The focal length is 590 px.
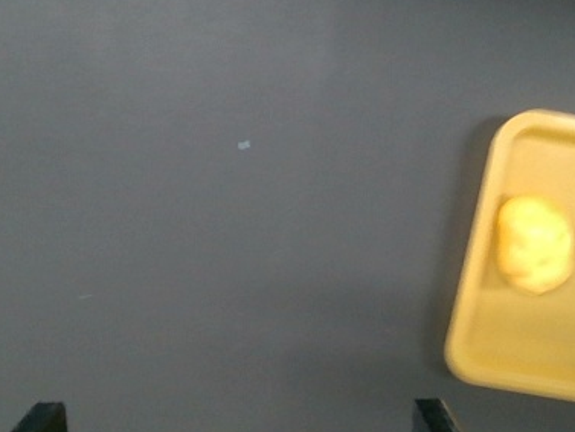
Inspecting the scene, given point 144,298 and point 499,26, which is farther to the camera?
point 144,298

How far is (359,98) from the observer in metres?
0.56

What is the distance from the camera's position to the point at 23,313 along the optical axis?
59.4 cm

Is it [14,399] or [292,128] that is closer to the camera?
[292,128]

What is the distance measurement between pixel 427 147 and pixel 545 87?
0.12 metres

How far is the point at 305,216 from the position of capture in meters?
0.58

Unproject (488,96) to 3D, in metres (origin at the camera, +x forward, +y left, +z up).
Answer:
(0.562, -0.191, 0.113)

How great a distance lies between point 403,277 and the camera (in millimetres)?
588

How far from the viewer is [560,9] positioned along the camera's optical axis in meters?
0.55

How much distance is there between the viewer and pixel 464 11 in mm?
550

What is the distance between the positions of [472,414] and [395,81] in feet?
1.14

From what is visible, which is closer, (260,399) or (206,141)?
(206,141)

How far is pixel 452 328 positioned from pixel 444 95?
0.22 m

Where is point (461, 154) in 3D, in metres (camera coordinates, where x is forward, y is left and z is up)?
(0.570, -0.167, 0.059)

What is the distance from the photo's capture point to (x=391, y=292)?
0.59m

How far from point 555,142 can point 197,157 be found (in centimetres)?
34.2

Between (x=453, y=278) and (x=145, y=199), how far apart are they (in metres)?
0.31

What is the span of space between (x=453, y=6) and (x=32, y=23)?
0.40 m

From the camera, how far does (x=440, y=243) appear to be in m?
0.58

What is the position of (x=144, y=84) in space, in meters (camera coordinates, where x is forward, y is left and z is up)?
(0.560, 0.137, 0.125)

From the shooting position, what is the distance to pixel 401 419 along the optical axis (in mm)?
610
